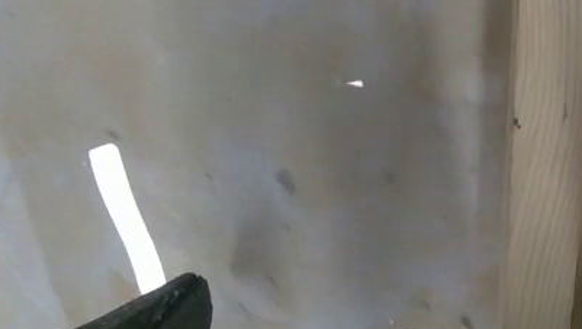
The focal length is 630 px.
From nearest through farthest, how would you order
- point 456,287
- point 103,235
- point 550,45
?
1. point 550,45
2. point 456,287
3. point 103,235

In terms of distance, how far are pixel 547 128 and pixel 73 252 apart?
0.398ft

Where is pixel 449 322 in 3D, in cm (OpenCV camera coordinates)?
(3.9, 3.9, 14.8)

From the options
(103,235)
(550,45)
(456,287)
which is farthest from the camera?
(103,235)

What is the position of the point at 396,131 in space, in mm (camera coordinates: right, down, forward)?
(24, -8, 141)

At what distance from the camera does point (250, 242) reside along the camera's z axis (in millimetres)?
157

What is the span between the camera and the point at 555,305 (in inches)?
5.16

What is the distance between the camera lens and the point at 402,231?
146 mm

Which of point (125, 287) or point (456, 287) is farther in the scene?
point (125, 287)

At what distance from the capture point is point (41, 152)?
6.58 inches

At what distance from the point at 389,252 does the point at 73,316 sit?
0.285ft

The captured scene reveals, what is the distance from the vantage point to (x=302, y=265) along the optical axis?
0.509 ft

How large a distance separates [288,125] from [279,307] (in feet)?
0.153

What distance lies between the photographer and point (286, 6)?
14.2cm

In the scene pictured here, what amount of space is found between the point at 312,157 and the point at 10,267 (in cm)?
8.7

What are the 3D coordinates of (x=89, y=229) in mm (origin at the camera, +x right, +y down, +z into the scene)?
(-49, 17, 169)

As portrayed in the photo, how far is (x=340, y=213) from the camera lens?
149mm

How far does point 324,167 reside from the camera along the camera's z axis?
0.148m

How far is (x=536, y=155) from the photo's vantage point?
12.6 centimetres

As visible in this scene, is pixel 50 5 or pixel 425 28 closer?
pixel 425 28

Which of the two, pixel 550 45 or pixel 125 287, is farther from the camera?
pixel 125 287

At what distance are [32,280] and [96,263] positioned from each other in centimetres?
1.9

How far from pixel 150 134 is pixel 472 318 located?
89 mm
